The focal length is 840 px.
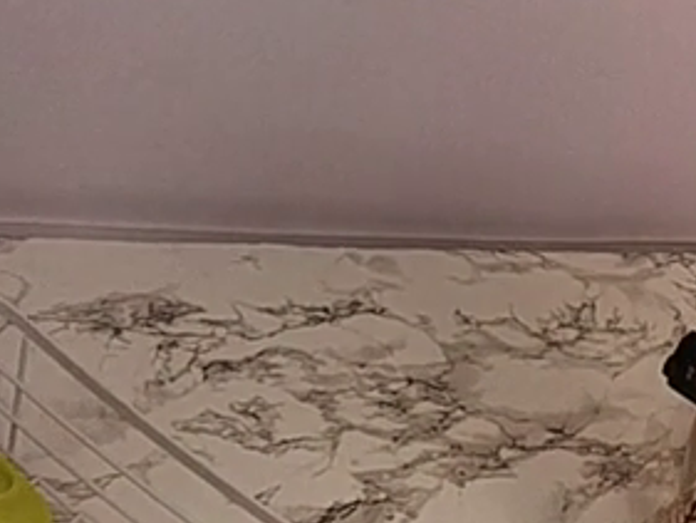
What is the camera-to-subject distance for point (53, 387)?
49.1 centimetres

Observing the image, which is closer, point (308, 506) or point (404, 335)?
point (308, 506)

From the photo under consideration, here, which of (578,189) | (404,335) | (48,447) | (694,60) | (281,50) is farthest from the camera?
(578,189)

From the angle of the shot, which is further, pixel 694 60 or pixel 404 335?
pixel 694 60

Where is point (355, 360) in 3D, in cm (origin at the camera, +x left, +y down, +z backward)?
(-0.5, 7.0, -58.9)

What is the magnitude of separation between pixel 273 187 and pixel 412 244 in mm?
142

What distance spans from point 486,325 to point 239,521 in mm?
276

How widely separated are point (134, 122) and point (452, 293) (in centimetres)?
28.5

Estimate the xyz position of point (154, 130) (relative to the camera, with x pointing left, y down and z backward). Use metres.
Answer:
(0.136, -0.089, -0.572)

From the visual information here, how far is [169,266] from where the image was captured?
0.60 metres

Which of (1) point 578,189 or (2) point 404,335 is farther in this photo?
(1) point 578,189

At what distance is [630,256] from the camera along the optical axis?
0.80 metres

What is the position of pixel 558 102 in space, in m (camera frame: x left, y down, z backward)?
(-0.173, -0.131, -0.667)

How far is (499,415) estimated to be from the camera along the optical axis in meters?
0.59

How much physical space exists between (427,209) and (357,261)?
0.284 ft

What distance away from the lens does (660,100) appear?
2.305 feet

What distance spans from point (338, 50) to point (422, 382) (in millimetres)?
242

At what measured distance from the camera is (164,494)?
1.528ft

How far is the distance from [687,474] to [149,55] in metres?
0.50

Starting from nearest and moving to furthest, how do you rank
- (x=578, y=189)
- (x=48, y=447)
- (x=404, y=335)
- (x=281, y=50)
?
(x=48, y=447) → (x=281, y=50) → (x=404, y=335) → (x=578, y=189)

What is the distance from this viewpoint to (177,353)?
543 mm

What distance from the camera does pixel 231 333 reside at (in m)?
0.57

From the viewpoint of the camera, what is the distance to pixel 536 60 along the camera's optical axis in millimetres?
628
